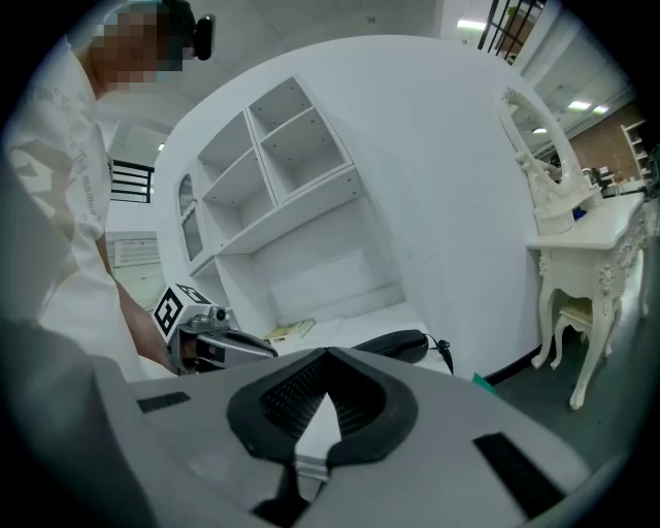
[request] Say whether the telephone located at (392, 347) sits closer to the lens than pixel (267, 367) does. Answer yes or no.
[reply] No
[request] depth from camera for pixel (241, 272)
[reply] Roughly 71.6 cm
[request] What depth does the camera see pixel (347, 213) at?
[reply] Roughly 66.8 cm
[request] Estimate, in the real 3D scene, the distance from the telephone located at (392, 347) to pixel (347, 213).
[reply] Roughly 55.3 cm
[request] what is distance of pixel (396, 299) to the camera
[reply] Roughly 64.6 cm
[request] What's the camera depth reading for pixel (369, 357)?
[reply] Roughly 8.5 cm
